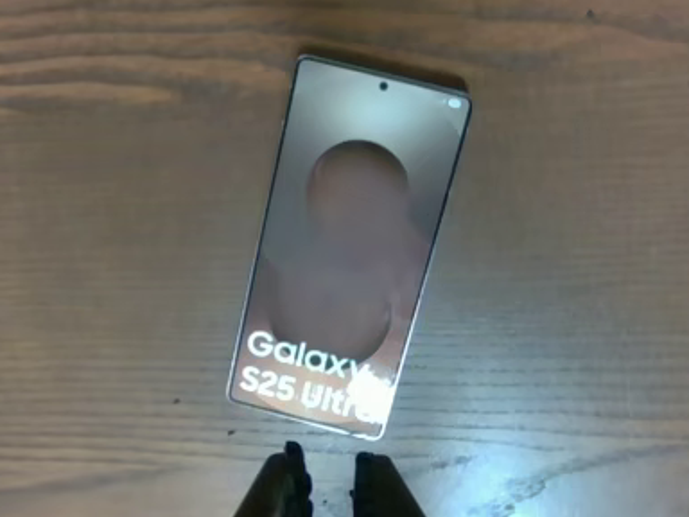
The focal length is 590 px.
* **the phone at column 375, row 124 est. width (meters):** 0.077
